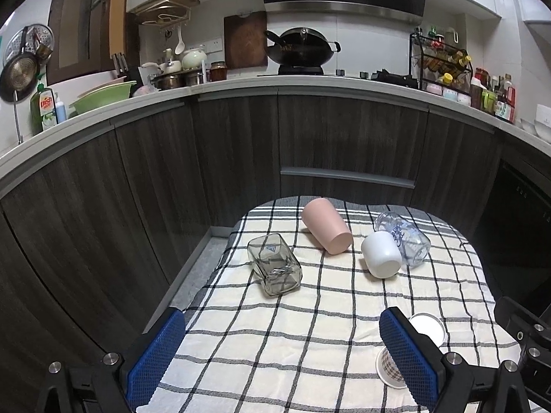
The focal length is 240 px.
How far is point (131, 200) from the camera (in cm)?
63.0
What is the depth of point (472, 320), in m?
0.302
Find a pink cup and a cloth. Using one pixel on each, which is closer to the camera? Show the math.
Pink cup: at (324, 221), depth ≈ 45.3 cm
Cloth: at (270, 387), depth ≈ 25.7 cm
Comparison: 25.7 < 45.3
Closer: cloth
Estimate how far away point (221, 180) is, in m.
1.056
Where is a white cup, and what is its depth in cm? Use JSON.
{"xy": [379, 249], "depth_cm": 38.4}
